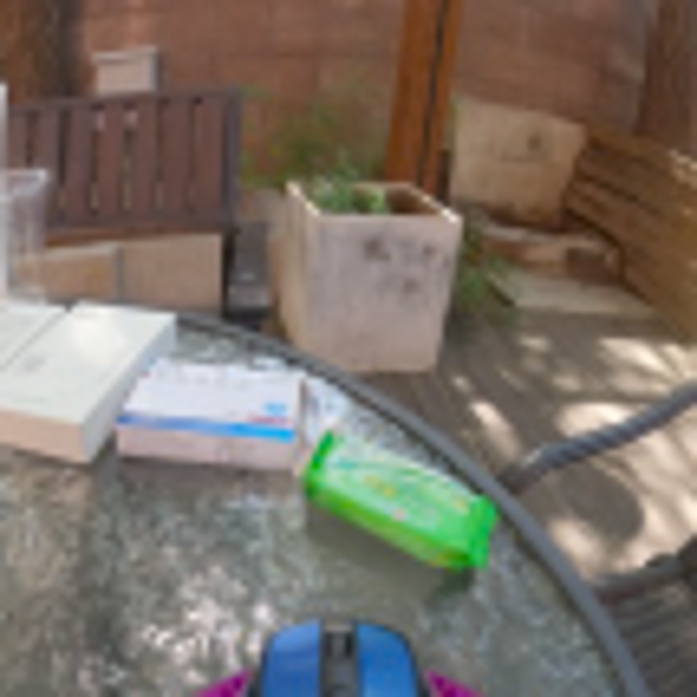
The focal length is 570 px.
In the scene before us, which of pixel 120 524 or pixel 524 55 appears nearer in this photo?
pixel 120 524

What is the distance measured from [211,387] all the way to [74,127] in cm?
84.1

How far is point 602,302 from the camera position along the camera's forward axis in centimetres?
262.2

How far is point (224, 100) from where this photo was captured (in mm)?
936

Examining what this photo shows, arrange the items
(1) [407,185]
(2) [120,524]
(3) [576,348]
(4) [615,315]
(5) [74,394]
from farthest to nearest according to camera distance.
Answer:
(4) [615,315], (3) [576,348], (1) [407,185], (5) [74,394], (2) [120,524]

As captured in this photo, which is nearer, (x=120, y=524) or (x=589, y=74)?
(x=120, y=524)

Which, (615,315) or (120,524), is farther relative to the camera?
(615,315)

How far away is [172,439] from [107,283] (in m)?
1.813

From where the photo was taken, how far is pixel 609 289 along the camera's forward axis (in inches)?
110.68

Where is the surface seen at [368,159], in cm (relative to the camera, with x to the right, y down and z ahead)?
(11.7, -112.0, 322.3)

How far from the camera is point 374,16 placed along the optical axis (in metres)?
2.795

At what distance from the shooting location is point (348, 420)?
0.327 meters

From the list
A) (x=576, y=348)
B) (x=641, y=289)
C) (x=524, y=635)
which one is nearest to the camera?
(x=524, y=635)

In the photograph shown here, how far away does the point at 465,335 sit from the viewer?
2.077 m

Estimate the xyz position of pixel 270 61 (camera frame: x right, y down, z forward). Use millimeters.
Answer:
(-403, -1600, 2821)

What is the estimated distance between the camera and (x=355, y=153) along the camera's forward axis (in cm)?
319.3

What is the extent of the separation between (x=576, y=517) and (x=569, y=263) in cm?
189.3

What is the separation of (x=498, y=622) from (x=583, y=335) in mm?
2242

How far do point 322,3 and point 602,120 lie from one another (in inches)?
75.68

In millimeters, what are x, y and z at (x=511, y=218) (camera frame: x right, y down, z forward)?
(963, -812, 3278)

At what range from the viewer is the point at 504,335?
6.993 feet

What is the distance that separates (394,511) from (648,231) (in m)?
2.992

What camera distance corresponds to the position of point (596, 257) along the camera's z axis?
9.483 ft
